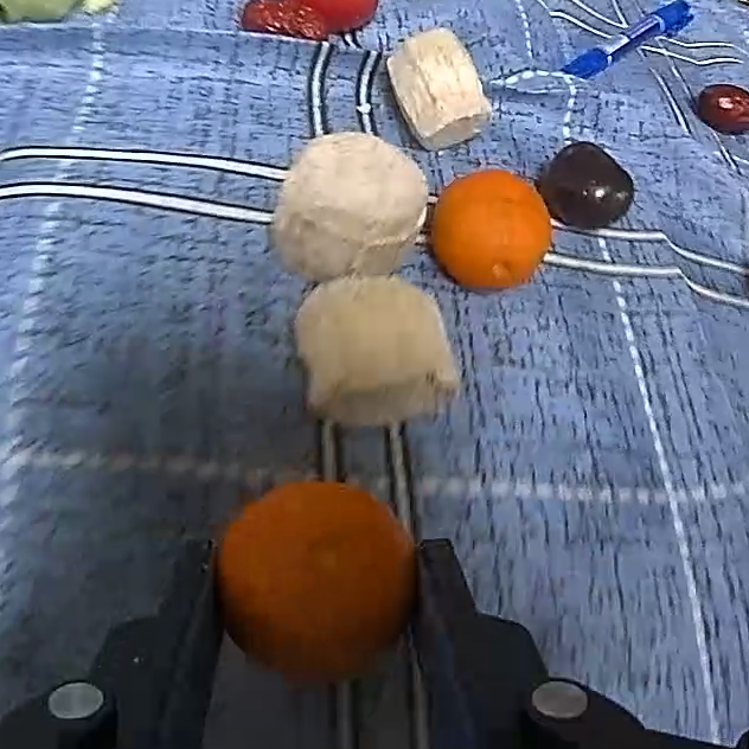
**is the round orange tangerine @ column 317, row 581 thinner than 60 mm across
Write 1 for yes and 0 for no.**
1

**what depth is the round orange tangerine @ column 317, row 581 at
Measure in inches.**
The camera is 4.1 in from the round orange tangerine @ column 317, row 581.

